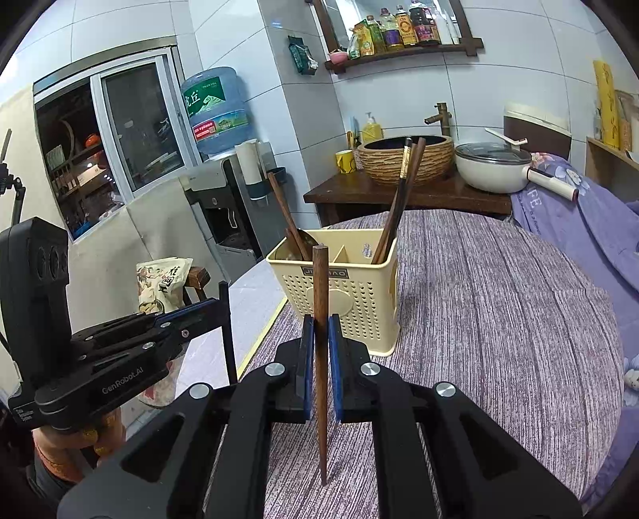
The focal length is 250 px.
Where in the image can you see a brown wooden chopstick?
(320,359)

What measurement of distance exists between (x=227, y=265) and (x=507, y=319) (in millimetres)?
1263

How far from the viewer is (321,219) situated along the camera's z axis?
112.5 cm

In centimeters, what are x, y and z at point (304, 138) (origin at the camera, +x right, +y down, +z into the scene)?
(-6.3, -51.3, 97.3)

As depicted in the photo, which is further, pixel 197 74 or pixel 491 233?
pixel 197 74

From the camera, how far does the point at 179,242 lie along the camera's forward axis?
1.067 meters

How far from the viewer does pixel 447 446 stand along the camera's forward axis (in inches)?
1.78

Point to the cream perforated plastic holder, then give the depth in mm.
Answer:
(359, 295), 254 mm

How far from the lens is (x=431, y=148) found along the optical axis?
691mm

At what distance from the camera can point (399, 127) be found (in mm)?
1037

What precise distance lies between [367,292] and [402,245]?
1.006 feet

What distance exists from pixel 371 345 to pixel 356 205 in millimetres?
834

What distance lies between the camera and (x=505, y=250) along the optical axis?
39.9 centimetres

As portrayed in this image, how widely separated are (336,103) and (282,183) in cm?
56.4

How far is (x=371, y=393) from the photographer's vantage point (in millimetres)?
72

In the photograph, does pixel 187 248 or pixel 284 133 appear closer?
pixel 284 133

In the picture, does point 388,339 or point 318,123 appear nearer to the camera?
point 388,339

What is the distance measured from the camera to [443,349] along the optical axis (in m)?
0.282

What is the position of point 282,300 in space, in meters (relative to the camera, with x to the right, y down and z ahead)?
(-0.070, 0.081, 0.460)
